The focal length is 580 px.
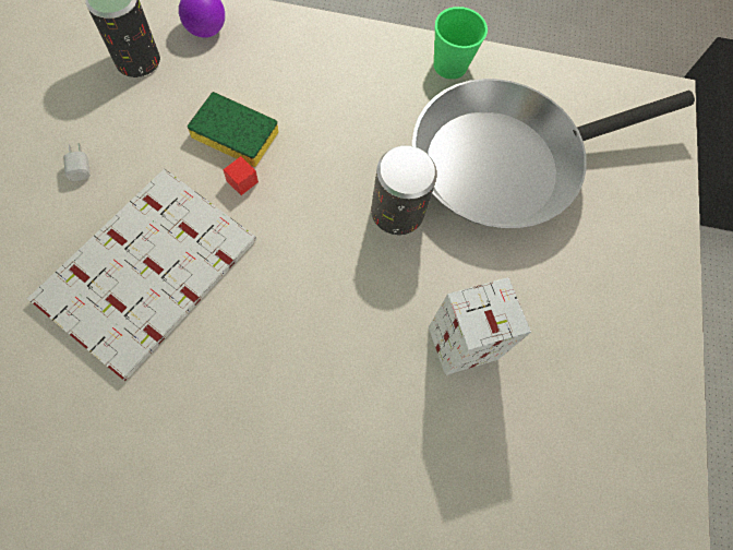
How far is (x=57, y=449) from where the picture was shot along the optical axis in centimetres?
66.1

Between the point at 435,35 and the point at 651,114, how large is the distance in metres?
0.322

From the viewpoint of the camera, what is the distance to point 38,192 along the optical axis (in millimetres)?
777

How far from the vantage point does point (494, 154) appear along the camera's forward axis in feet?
2.757

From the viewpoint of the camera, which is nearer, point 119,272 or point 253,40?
point 119,272

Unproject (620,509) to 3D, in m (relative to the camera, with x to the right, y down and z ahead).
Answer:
(0.295, 0.272, 0.677)

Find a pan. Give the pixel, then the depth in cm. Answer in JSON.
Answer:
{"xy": [513, 150], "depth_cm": 84.5}

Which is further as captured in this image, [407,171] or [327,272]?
[327,272]

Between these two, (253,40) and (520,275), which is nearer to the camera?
(520,275)

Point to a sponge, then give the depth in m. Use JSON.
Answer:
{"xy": [233, 129], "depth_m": 0.801}

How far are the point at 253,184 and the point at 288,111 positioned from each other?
0.437 ft

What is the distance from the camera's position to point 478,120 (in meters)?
0.860

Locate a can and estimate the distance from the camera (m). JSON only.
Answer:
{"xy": [403, 189], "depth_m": 0.688}

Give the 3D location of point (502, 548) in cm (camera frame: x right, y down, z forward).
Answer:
(15.3, 30.7, 65.4)

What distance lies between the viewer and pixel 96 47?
0.871m

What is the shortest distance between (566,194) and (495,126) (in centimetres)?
15.3

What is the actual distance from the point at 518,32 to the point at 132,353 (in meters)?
1.958

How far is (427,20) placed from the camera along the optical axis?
7.049 ft

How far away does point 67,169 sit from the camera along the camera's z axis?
30.16 inches

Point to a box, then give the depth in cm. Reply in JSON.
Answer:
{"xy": [478, 325], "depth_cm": 61.2}

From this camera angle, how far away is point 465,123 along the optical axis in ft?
2.811
